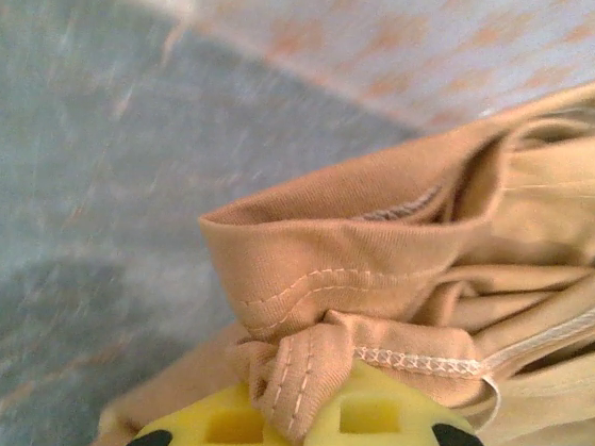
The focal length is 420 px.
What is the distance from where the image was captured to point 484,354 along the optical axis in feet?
0.333

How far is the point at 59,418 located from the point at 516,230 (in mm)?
252

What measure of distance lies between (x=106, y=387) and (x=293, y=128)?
10.54 inches

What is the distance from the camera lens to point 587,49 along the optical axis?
42.5cm

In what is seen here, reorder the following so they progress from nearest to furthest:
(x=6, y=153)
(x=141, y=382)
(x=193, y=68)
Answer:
(x=6, y=153) < (x=141, y=382) < (x=193, y=68)

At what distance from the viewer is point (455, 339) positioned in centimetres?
9.7

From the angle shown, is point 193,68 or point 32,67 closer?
point 32,67

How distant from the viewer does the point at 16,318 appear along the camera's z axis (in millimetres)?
226

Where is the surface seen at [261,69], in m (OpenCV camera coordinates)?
(-0.033, -0.141, 0.386)

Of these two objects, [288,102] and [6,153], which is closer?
[6,153]

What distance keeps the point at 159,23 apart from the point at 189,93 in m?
0.055

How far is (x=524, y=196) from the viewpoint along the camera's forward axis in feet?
0.330

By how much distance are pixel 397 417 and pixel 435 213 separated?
0.144ft

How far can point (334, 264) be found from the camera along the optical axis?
84 mm

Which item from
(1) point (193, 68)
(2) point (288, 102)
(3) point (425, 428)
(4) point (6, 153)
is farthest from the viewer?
(2) point (288, 102)

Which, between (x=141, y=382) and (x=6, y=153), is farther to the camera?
(x=141, y=382)

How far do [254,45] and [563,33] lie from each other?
0.293m

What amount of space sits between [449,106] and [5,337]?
0.518 metres

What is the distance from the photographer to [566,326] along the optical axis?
0.356 feet

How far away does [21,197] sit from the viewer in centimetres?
23.6

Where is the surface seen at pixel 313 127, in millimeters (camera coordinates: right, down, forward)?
(16, -97, 425)

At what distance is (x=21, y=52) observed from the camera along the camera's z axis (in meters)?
0.248

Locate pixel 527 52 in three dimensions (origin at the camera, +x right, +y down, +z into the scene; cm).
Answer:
(23.5, -17.4, 42.4)
